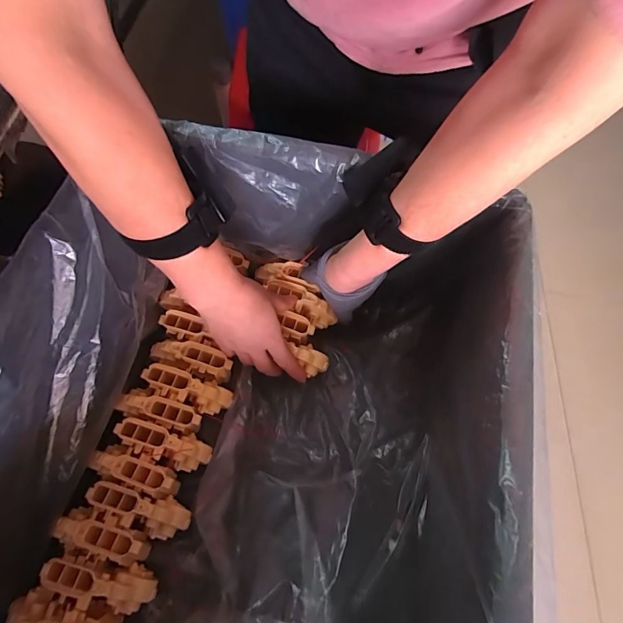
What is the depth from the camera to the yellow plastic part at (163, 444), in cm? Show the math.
Edge pixels: (113, 431), (209, 459)
True size across the view ≈ 11.3 cm
Apparent size = √((209 − 113)² + (459 − 431)²) = 100 px
Focal length ≈ 390 px
Distance from the camera = focal length × true size ÷ apparent size = 390 × 11.3 ÷ 100 = 44.1 cm
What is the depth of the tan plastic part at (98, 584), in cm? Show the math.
Edge pixels: (40, 582), (157, 590)
True size across the view ≈ 11.6 cm
Apparent size = √((157 − 40)² + (590 − 582)²) = 117 px
Distance from the camera = focal length × true size ÷ apparent size = 390 × 11.6 ÷ 117 = 38.7 cm
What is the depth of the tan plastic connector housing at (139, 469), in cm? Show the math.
Edge pixels: (95, 454), (178, 488)
True size across the view ≈ 9.9 cm
Apparent size = √((178 − 95)² + (488 − 454)²) = 90 px
Distance from the camera = focal length × true size ÷ apparent size = 390 × 9.9 ÷ 90 = 42.9 cm
